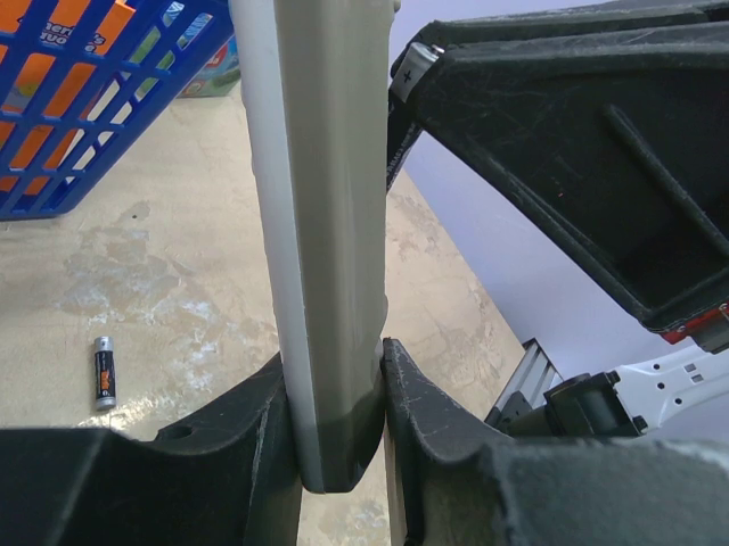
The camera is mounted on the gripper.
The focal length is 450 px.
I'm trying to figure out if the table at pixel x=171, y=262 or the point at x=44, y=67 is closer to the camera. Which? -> The point at x=44, y=67.
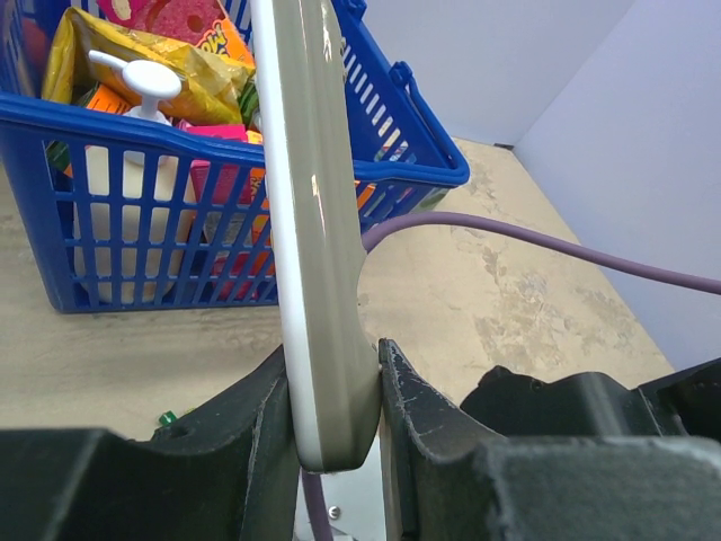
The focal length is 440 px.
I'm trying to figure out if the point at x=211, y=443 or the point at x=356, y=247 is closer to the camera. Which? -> The point at x=211, y=443.
